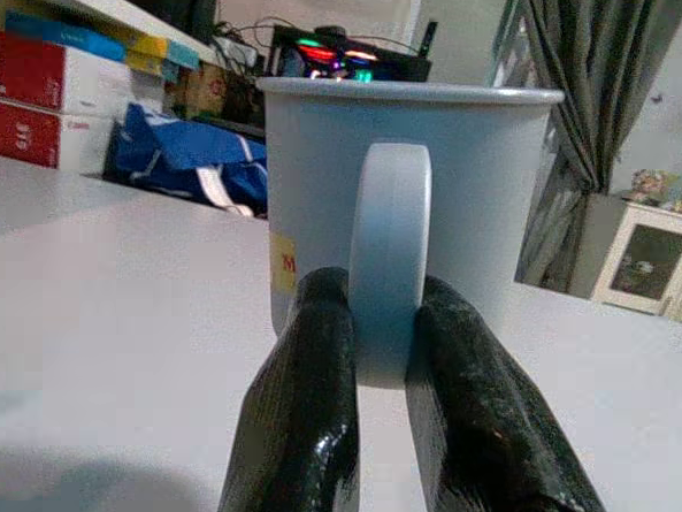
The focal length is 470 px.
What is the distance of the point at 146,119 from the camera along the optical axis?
33.62 inches

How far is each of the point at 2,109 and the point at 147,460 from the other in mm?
803

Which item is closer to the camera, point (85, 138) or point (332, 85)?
point (332, 85)

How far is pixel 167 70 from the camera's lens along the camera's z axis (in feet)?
3.185

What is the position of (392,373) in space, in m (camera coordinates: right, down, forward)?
(0.010, 0.022, 0.086)

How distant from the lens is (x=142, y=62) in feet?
3.013

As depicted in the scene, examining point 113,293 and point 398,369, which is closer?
point 398,369

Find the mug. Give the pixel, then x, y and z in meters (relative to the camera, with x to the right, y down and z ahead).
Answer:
(406,204), at (0.012, -0.009, 0.083)

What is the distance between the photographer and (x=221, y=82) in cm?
128.8

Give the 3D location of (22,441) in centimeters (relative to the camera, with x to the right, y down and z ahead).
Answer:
(-14.4, 8.4, 21.0)

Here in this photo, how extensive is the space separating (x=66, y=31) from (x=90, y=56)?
5.5 centimetres

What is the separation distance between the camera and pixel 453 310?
8.0 cm

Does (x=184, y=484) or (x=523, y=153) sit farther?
(x=184, y=484)

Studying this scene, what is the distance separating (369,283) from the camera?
0.081 m

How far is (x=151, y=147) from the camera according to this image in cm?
85.9

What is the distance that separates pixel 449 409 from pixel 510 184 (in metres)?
0.071

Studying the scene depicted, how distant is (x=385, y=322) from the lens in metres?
0.082

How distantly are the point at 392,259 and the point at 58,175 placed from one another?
80.6cm
